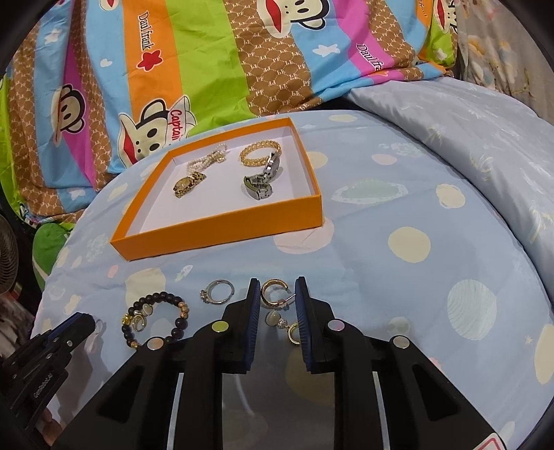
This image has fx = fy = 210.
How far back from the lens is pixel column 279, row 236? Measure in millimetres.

173

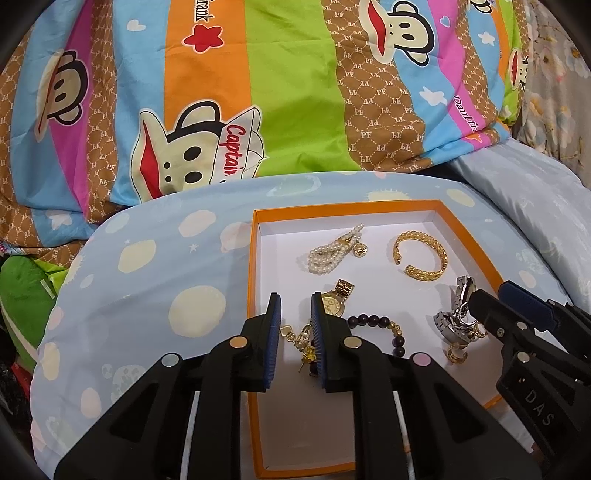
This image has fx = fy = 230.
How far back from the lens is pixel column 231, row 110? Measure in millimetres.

287

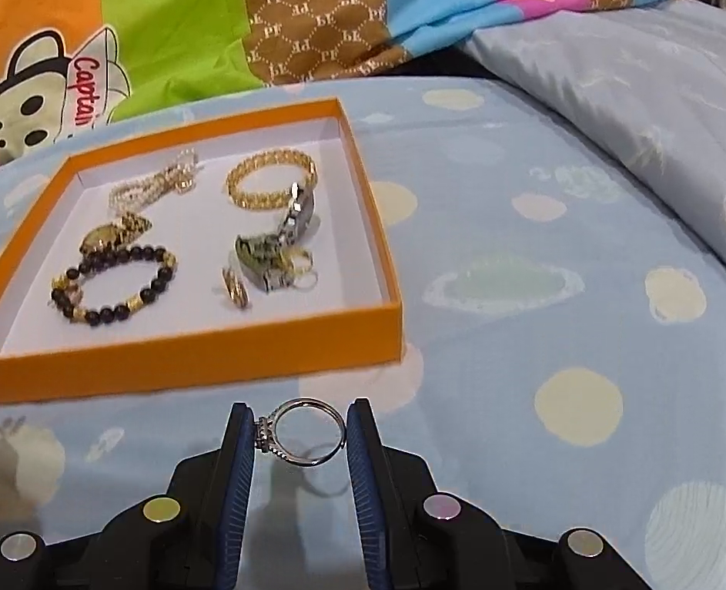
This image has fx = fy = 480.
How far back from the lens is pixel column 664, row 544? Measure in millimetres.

119

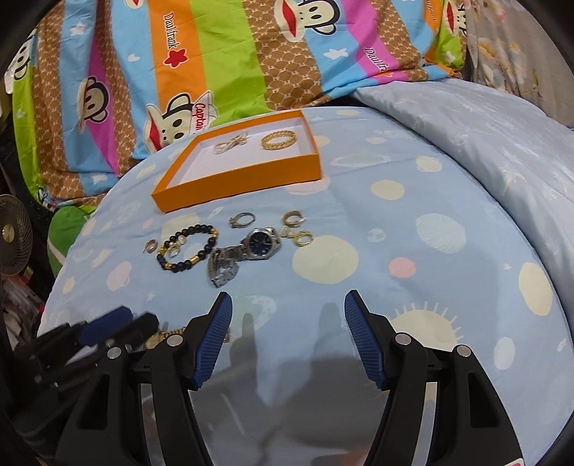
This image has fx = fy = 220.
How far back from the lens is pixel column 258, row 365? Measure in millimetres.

121

